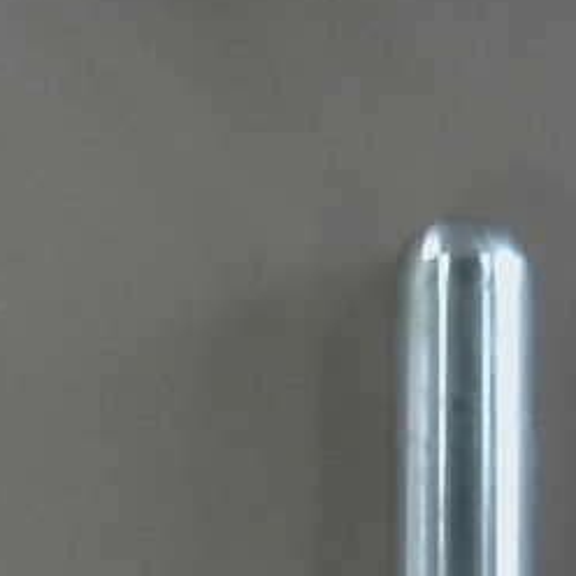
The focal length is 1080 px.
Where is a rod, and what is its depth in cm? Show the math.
Position in the image: (461, 537)
Endpoints: (401, 531), (529, 532)
Span in pixels = sqrt((529 - 401)**2 + (532 - 531)**2) = 128 px
Real span ~ 2.1 cm
Depth = focal length * real span / span in pixels = 1080 * 2.1 / 128 = 17.7 cm
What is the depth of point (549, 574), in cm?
19.2
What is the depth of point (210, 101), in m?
0.20
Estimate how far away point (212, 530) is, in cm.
19.4
